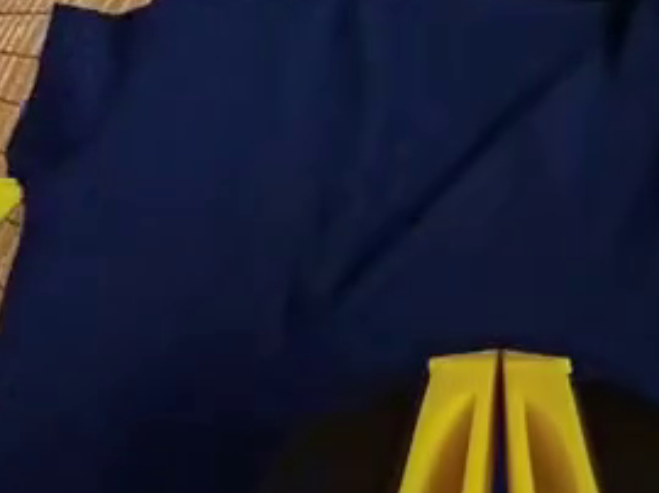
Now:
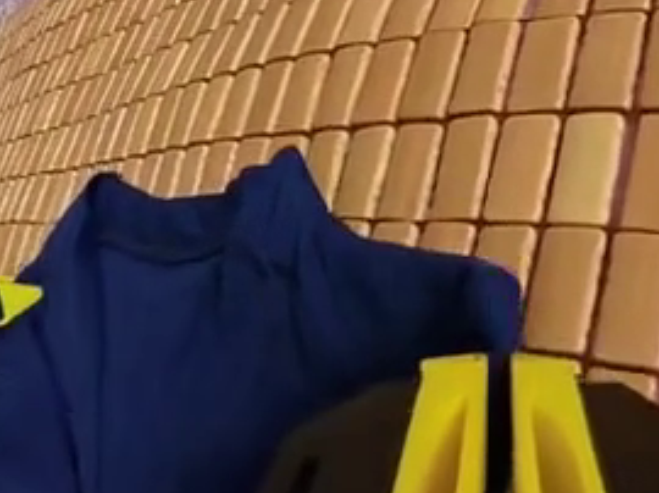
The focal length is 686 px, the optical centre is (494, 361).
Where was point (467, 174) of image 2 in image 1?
out of view
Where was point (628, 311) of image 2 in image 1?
out of view
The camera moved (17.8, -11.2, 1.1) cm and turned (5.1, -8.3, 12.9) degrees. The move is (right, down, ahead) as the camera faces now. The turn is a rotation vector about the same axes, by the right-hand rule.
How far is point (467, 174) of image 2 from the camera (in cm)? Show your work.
In image 1: out of view, so can't triangulate
Depth by eye ~ 23.3 cm
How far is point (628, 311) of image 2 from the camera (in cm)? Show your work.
In image 1: out of view, so can't triangulate
Depth by eye ~ 19.2 cm
